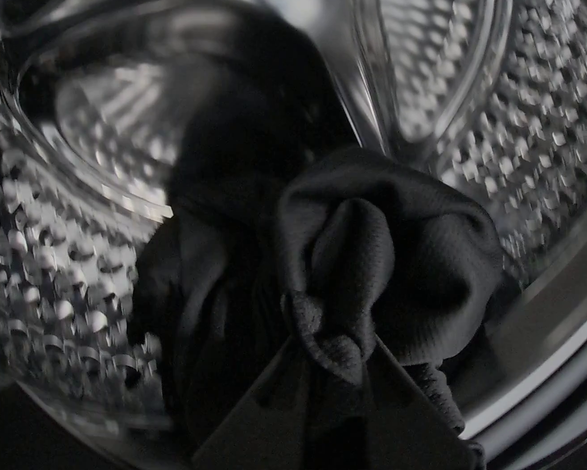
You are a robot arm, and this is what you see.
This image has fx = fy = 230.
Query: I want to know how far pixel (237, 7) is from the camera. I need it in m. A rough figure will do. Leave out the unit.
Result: 0.11
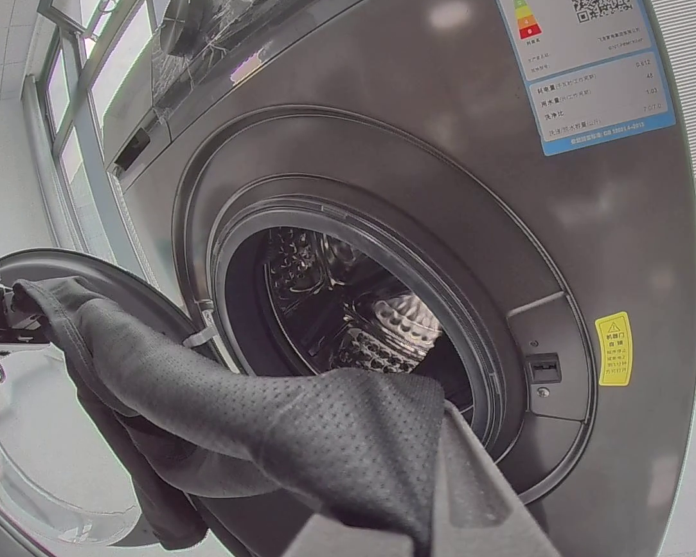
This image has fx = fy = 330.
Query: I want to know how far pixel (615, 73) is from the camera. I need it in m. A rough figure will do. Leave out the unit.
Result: 0.10
